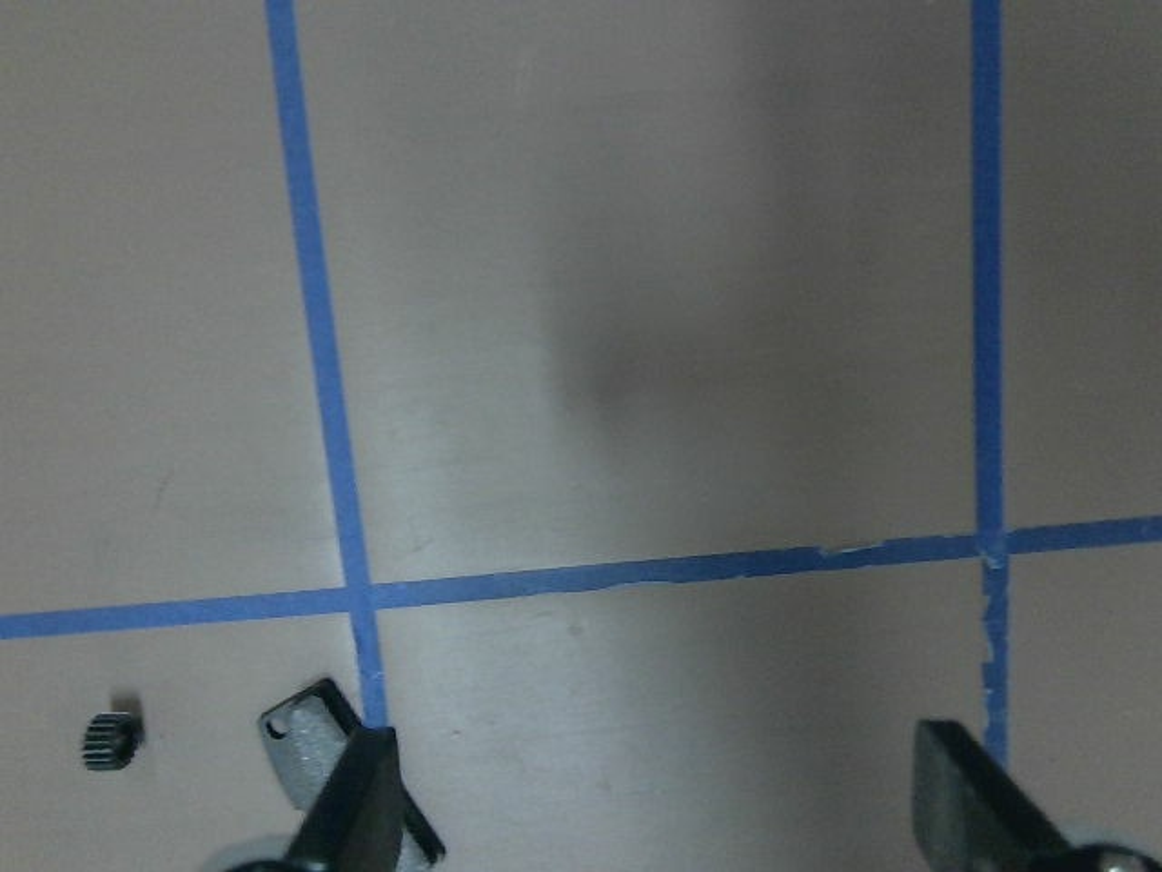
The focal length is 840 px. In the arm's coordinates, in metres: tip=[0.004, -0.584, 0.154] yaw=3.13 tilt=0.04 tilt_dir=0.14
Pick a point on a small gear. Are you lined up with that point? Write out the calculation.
Small gear: at (115, 731)
Where the gripper would land: (638, 540)
Gap right in the image ≈ -0.207 m
Gap up in the image ≈ -0.073 m
Image right, in the arm's axes = (cos(yaw), sin(yaw)) = (cos(3.13), sin(3.13)) = (-1.000, 0.012)
Image up, in the arm's axes = (-sin(yaw), cos(yaw)) = (-0.012, -1.000)
Move = gap right · image right + gap up · image up = -0.207 · (-1.000, 0.012) + (-0.073) · (-0.012, -1.000) = (0.208, 0.071) m
Target = tip + move = (0.004, -0.584) + (0.208, 0.071) = (0.212, -0.513) m
Distance to move = √(0.208² + 0.071²) = 0.220 m
Lined up (within 0.02 m)? 0.220 ≥ 0.02, so no
